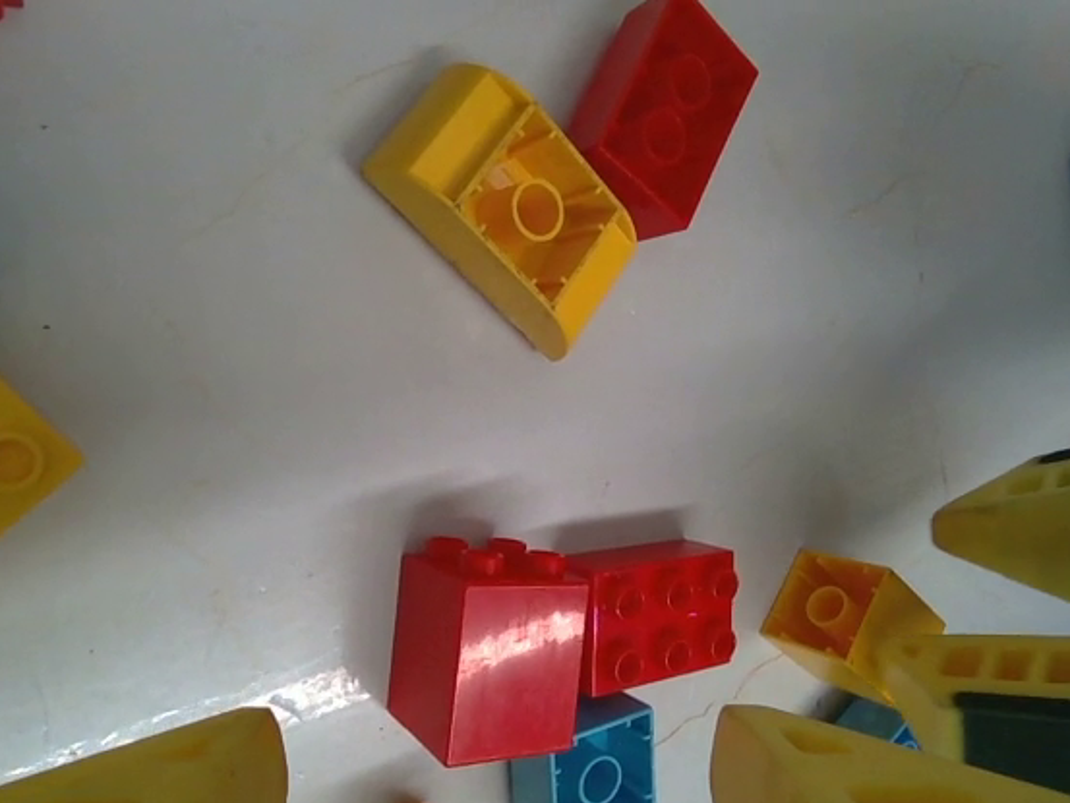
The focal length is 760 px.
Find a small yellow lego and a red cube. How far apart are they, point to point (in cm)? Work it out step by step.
Small yellow lego: at (480, 173), depth ≈ 15.5 cm
Red cube: at (486, 666), depth ≈ 15.5 cm
Gap in the image plane ≈ 10.1 cm
Depth gap = 15.5 - 15.5 = 0.0 cm
Straight-line distance = √(gap in the image plane² + depth gap²) = √(10.1² + 0.0²) = 10.1 cm
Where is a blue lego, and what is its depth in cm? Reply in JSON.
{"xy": [581, 798], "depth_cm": 18.4}
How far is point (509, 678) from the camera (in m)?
0.16
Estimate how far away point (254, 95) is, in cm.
15.4
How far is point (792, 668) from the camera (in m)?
0.25
